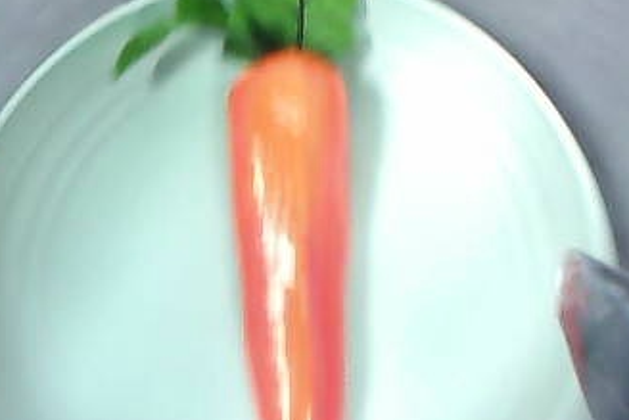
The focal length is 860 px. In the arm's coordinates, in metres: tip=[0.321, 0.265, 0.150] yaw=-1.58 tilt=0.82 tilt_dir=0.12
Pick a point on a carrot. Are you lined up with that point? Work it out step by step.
Carrot: at (292, 6)
Spot straight below the gripper: (313, 375)
Gap right in the image ≈ -0.004 m
Gap up in the image ≈ 0.105 m
Image right, in the arm's axes = (cos(yaw), sin(yaw)) = (cos(-1.58), sin(-1.58)) = (-0.009, -1.000)
Image up, in the arm's axes = (-sin(yaw), cos(yaw)) = (1.000, -0.009)
Move = gap right · image right + gap up · image up = -0.004 · (-0.009, -1.000) + 0.105 · (1.000, -0.009) = (0.105, 0.003) m
Target = tip + move = (0.321, 0.265) + (0.105, 0.003) = (0.426, 0.268) m
Length of the move = √(0.105² + 0.003²) = 0.105 m
Lined up (within 0.02 m)? 0.105 ≥ 0.02, so no
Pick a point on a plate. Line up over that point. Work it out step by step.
Plate: at (100, 417)
Spot straight below the gripper: (313, 375)
Gap right in the image ≈ -0.066 m
Gap up in the image ≈ -0.008 m
Image right, in the arm's axes = (cos(yaw), sin(yaw)) = (cos(-1.58), sin(-1.58)) = (-0.009, -1.000)
Image up, in the arm's axes = (-sin(yaw), cos(yaw)) = (1.000, -0.009)
Move = gap right · image right + gap up · image up = -0.066 · (-0.009, -1.000) + (-0.008) · (1.000, -0.009) = (-0.007, 0.066) m
Target = tip + move = (0.321, 0.265) + (-0.007, 0.066) = (0.314, 0.331) m
Length of the move = √((-0.007)² + 0.066²) = 0.066 m
Already lined up (within 0.02 m)? 0.066 ≥ 0.02, so no
